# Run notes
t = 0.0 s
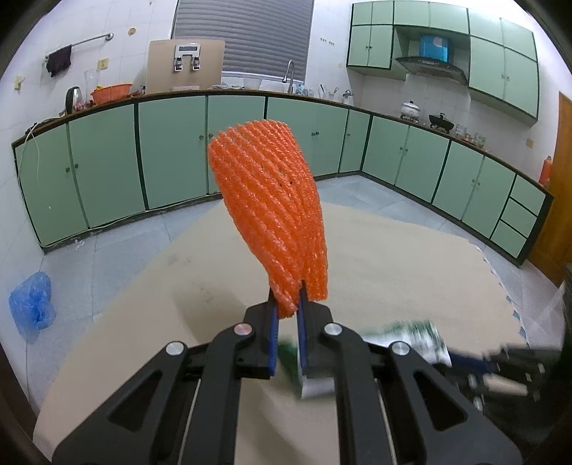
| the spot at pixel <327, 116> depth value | 172.9 cm |
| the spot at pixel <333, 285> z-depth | 25.5 cm |
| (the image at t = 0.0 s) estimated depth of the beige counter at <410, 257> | 31.5 cm |
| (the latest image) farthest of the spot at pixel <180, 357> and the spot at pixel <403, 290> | The spot at pixel <403, 290> |
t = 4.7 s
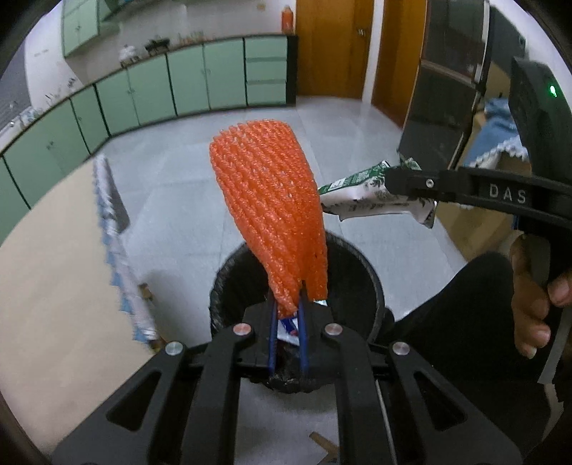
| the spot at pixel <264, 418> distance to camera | 45.3 cm |
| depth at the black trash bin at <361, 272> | 46.7 cm |
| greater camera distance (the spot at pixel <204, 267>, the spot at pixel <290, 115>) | The spot at pixel <290, 115> |
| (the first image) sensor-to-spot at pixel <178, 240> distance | 29.5 cm |
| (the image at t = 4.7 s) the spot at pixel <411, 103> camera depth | 102.7 cm |
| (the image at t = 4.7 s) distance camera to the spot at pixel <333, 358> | 6.9 cm |
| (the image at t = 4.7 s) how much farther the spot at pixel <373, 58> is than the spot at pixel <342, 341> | 175.5 cm |
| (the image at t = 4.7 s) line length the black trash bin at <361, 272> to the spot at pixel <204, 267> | 56.6 cm |
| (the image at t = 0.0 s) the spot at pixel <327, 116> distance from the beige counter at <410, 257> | 179.3 cm |
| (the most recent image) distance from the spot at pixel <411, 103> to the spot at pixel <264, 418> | 166.3 cm |
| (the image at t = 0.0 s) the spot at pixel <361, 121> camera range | 205.0 cm |
